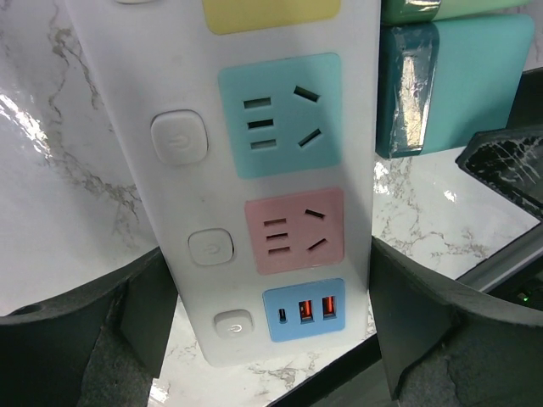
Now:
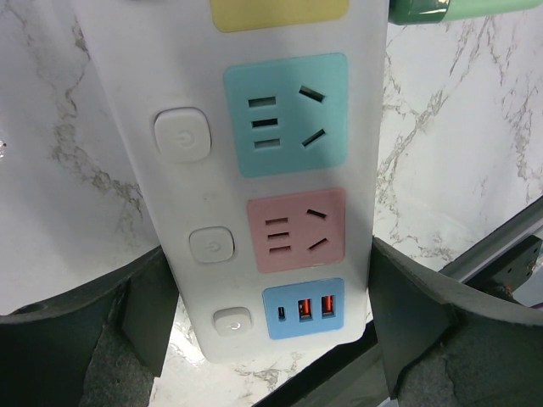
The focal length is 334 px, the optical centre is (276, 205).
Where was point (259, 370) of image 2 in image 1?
[274, 369]
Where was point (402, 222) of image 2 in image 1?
[424, 217]
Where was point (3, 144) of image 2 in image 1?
out of view
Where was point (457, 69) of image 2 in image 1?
hidden
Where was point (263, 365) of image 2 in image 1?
[278, 364]
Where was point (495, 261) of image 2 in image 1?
[541, 258]
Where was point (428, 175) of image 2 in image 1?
[451, 166]
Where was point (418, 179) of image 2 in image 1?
[440, 171]
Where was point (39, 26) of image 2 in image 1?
[15, 36]
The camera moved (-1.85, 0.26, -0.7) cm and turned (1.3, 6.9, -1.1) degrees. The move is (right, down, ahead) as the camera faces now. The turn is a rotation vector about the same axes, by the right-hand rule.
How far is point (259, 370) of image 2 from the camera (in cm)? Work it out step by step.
In image 1: (274, 369)
Lens distortion: small
With the camera's turn undone = (274, 369) rotated by (-1.3, -6.9, 1.1) degrees = (230, 380)
Disparity in x = 230 - 259 = -29 px
Pixels from centre = 230 - 276 = -46 px
Depth = (focal length × move right - pixels from centre × move ahead) / disparity = (334 × (-1.85) - (-46) × (-0.7)) / (-29) = (-617.9 - 32.2) / (-29) = -650.1 / (-29) = 22.4 cm
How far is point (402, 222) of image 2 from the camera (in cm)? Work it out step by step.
In image 1: (424, 217)
Lens distortion: small
With the camera's turn undone = (424, 217) rotated by (-1.3, -6.9, 1.1) degrees = (378, 226)
Disparity in x = 378 - 402 = -24 px
Pixels from centre = 378 - 276 = 102 px
Depth = (focal length × move right - pixels from centre × move ahead) / disparity = (334 × (-1.85) - 102 × (-0.7)) / (-24) = (-617.9 - (-71.4)) / (-24) = -546.5 / (-24) = 22.8 cm
